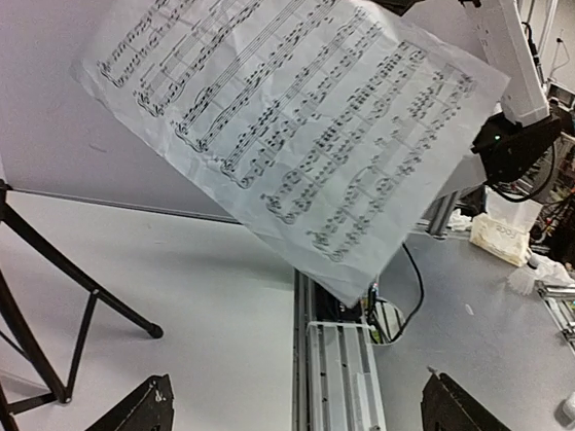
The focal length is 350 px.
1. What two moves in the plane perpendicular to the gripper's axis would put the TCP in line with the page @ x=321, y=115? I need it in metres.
Move the gripper 0.015 metres right and 0.050 metres up.
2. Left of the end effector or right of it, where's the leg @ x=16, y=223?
Looks like left.
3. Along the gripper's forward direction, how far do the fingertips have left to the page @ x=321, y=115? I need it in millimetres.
Estimated 184 millimetres.
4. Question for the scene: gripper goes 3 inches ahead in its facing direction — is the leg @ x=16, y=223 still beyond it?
yes
